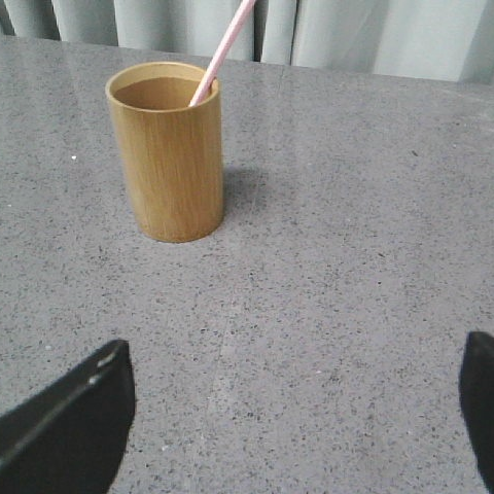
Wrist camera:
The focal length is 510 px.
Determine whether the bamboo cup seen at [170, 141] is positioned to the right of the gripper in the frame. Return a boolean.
False

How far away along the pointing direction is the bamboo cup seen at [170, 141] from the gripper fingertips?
About 26.8 cm.

